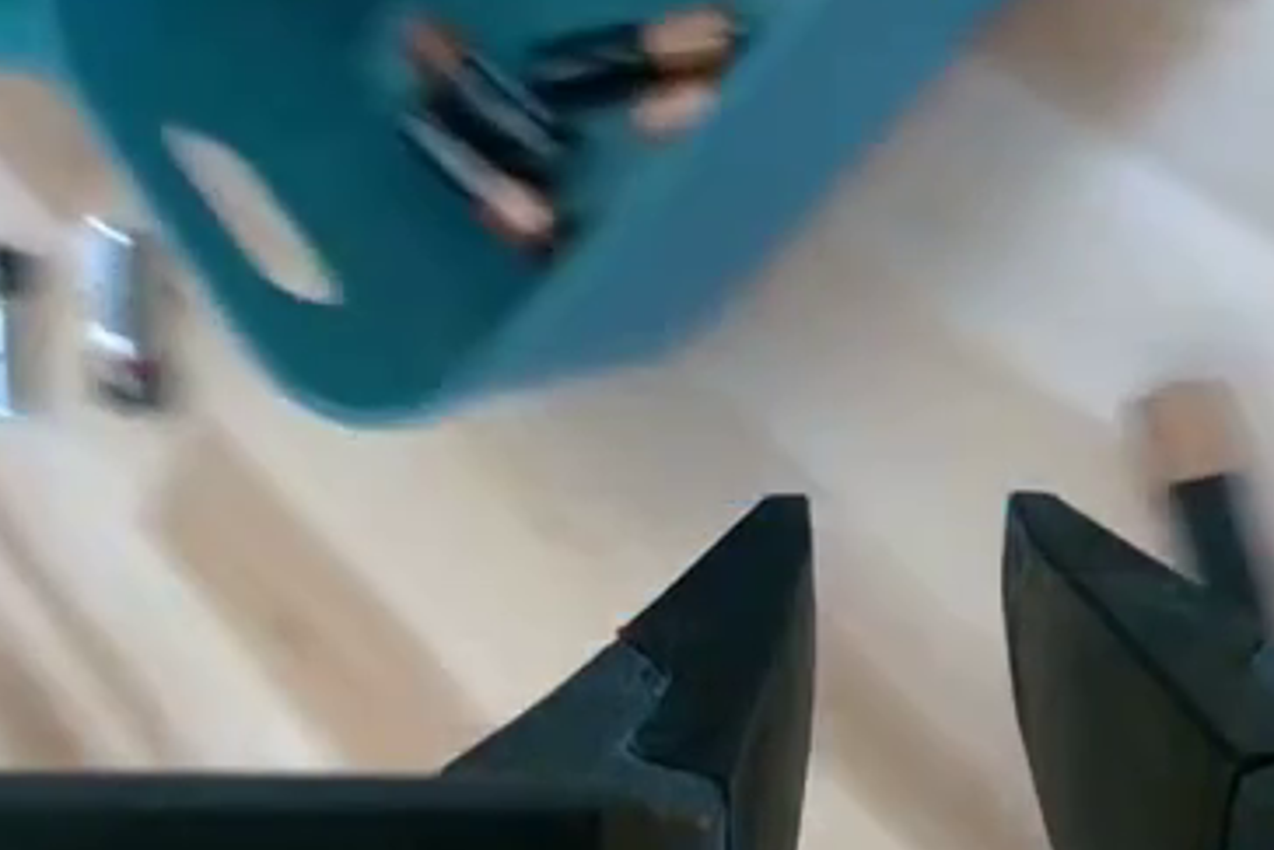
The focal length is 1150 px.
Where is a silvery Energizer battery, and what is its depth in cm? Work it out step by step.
Pixel: (120, 281)
Edge pixels: (122, 229), (122, 404)
Apparent size = 404 − 229 = 175 px
Real size ≈ 4.7 cm
Depth = focal length × real size / apparent size = 1150 × 4.7 / 175 = 30.9 cm
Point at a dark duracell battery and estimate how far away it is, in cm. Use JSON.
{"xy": [603, 64], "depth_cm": 24.3}
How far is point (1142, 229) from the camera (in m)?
0.208
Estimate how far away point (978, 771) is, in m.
0.215
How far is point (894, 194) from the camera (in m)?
0.227
